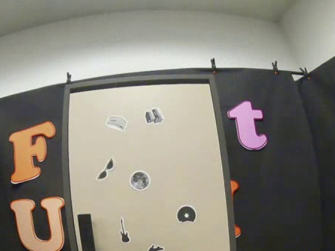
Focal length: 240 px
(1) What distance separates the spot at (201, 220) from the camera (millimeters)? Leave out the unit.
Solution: 478
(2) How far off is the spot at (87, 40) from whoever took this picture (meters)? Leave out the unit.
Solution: 1.608
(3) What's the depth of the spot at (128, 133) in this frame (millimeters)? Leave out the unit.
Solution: 545
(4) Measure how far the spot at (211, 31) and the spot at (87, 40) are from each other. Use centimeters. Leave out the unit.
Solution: 90.2
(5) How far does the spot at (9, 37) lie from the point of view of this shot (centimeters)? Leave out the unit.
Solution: 164.5
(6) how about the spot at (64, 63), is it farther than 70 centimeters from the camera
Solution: Yes
